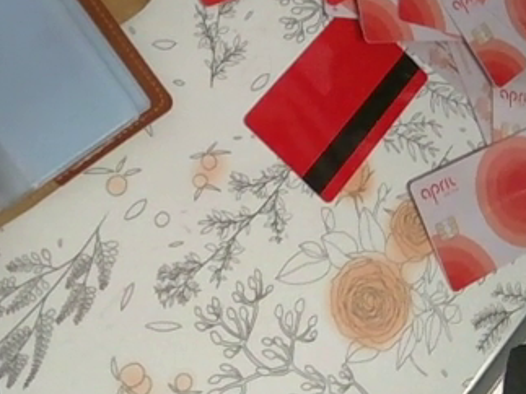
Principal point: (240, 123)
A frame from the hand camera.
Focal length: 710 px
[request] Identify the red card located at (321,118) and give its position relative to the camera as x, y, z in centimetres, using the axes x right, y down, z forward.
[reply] (3.6, -0.2, 31.9)
